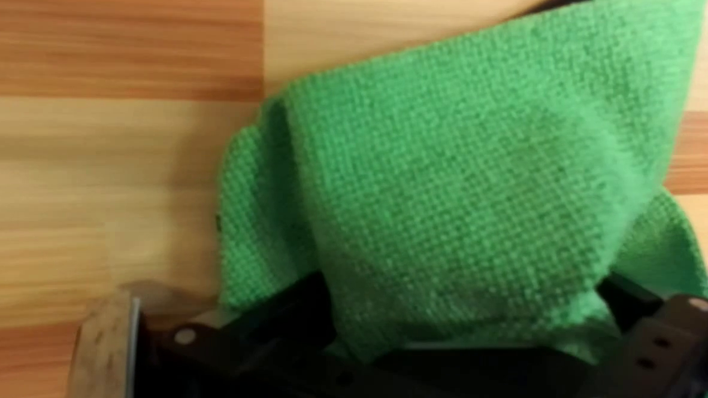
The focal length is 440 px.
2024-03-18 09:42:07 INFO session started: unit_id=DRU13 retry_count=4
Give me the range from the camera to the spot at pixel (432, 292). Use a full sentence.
The spot at pixel (432, 292) appears at a camera distance of 10.1 cm.
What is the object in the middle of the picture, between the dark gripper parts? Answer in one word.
Cloth
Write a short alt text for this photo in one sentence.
A robot gripper holds a rumpled green cloth over a striped wooden surface.
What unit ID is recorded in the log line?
The unit ID recorded in the log line is DRU13.
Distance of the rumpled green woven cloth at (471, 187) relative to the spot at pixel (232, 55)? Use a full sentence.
The estimated distance from the rumpled green woven cloth at (471, 187) to the spot at pixel (232, 55) is 6.7 cm.
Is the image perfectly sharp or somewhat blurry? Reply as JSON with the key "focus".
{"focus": "somewhat blurry"}
